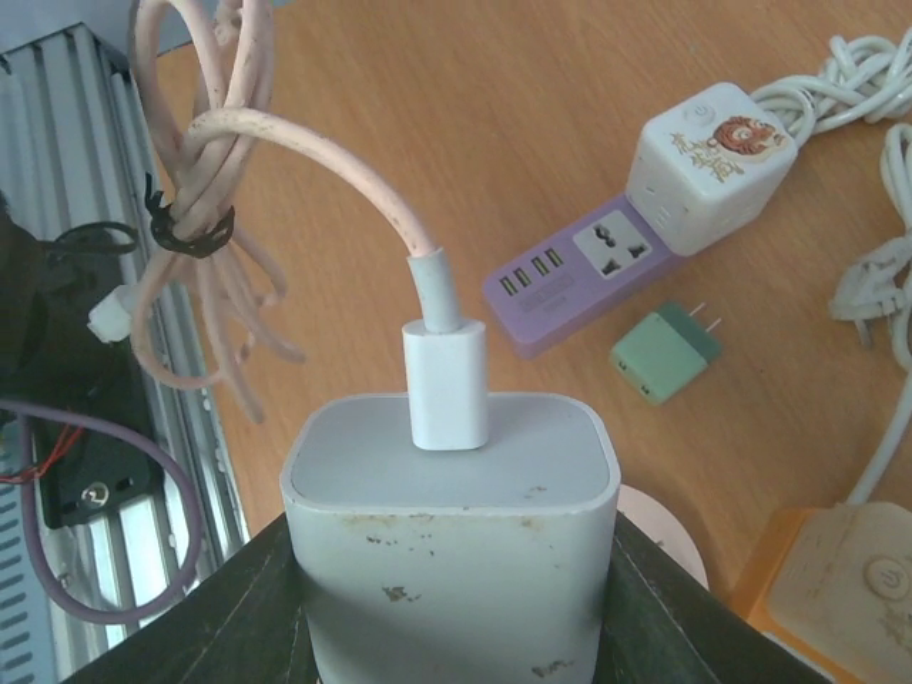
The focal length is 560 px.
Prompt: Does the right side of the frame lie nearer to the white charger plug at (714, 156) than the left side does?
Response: yes

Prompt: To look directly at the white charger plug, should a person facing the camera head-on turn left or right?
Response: left

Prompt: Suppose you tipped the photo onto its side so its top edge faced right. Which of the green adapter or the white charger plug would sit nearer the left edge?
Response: the green adapter

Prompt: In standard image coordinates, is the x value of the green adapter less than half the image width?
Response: no

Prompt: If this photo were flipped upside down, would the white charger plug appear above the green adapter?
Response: no

